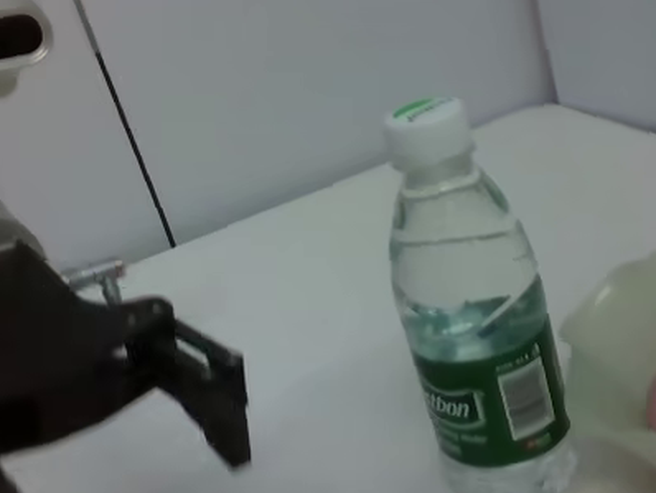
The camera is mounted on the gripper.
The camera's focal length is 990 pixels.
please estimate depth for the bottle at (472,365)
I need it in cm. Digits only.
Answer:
39.2
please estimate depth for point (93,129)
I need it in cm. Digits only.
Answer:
79.3
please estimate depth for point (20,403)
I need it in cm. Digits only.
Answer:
34.4
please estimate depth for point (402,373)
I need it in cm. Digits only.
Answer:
55.1
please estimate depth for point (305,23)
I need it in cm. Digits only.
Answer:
80.6
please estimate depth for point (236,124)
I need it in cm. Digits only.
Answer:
82.2
